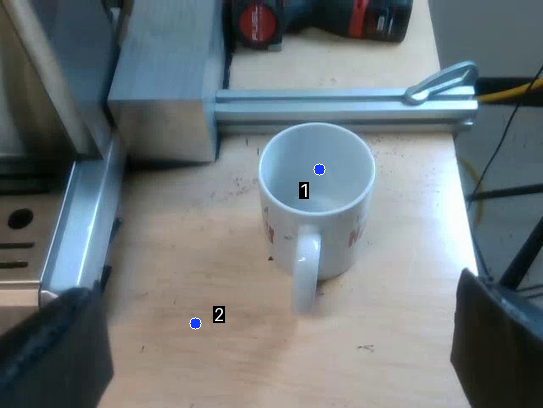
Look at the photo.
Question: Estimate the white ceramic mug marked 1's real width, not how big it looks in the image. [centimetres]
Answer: 7.5

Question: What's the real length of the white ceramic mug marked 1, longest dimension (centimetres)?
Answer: 12.2

